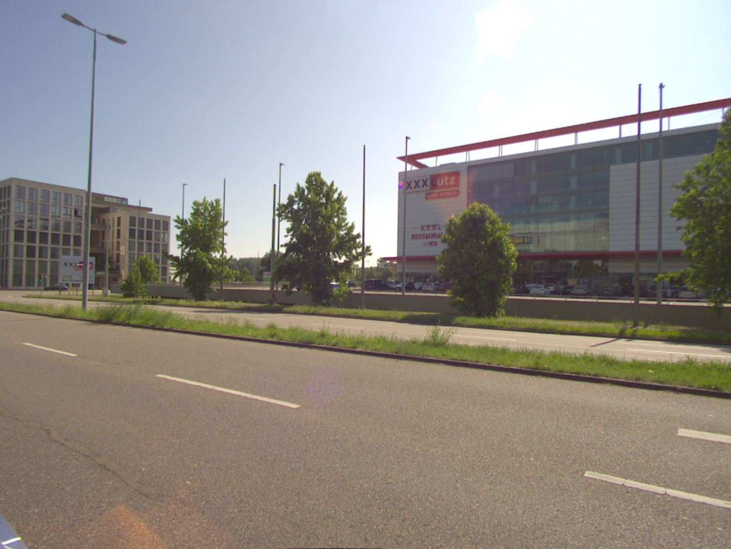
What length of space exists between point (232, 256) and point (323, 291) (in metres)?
15.5

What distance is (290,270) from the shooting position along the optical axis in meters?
34.5

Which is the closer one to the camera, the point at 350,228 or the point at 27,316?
the point at 27,316

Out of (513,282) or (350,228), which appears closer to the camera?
(513,282)

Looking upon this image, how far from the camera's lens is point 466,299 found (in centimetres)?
2980

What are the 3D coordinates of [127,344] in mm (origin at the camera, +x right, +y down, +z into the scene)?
(-5644, 1609, 10465)

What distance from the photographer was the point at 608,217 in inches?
3021

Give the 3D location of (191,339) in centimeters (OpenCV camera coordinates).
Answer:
(-441, 160, 1127)

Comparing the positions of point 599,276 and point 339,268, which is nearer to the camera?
point 339,268

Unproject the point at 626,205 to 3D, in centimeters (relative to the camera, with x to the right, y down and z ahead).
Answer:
(4137, -1075, 7536)

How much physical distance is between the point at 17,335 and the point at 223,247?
30264 millimetres

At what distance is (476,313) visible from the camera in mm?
27328

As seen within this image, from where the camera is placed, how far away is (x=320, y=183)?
35.7 m

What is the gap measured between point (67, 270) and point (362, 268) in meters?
59.3

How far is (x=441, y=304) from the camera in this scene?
117ft

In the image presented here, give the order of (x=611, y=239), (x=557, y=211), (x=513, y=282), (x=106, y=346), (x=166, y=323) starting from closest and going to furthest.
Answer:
(x=106, y=346) < (x=166, y=323) < (x=513, y=282) < (x=611, y=239) < (x=557, y=211)

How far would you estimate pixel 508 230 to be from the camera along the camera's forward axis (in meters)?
28.3

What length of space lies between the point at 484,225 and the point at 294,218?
46.9 ft

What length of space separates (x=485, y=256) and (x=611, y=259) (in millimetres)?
59375

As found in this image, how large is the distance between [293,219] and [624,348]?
26.2 meters

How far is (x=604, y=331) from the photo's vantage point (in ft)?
62.3

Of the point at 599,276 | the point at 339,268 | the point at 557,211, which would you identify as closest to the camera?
the point at 339,268

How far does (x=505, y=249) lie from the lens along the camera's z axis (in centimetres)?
2787
